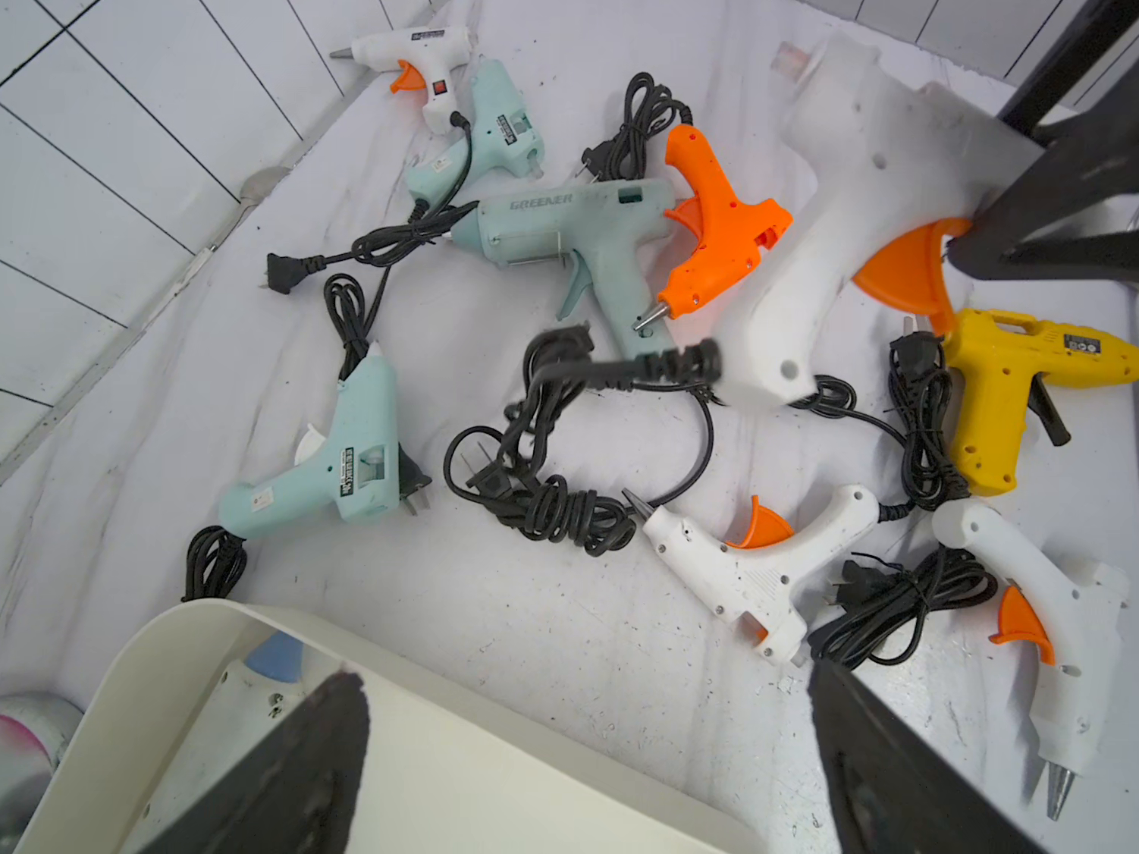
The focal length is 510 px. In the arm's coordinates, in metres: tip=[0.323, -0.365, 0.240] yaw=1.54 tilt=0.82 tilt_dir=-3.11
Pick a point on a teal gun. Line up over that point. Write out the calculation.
Teal gun: pixel (571, 240)
Spot straight below the gripper: (601, 628)
Offset right in the image ≈ -0.014 m
Offset up in the image ≈ 0.227 m
Image right, in the arm's axes = (cos(yaw), sin(yaw)) = (cos(1.54), sin(1.54)) = (0.031, 1.000)
Image up, in the arm's axes = (-sin(yaw), cos(yaw)) = (-1.000, 0.031)
Move = offset right × image right + offset up × image up = -0.014 × (0.031, 1.000) + 0.227 × (-1.000, 0.031) = (-0.227, -0.007) m
New position = tip + move = (0.323, -0.365) + (-0.227, -0.007) = (0.096, -0.372) m
Length of the move = √((-0.227)² + (-0.007)²) = 0.227 m
Lined up before moving (within 0.02 m)? 0.227 ≥ 0.02, so no
